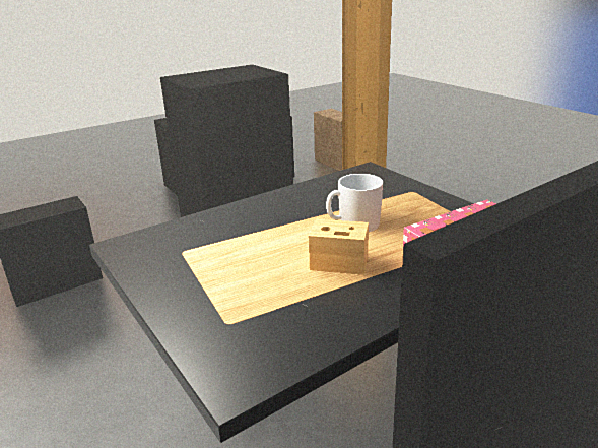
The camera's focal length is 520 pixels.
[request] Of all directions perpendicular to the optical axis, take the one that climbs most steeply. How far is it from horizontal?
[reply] 63 degrees
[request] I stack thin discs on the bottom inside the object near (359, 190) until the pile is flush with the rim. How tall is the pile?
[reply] 9.7 cm
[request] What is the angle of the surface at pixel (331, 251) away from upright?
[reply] 0 degrees
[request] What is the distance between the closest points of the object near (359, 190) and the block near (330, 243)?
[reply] 8.6 cm
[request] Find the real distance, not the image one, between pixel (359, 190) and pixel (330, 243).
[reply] 16.2 cm
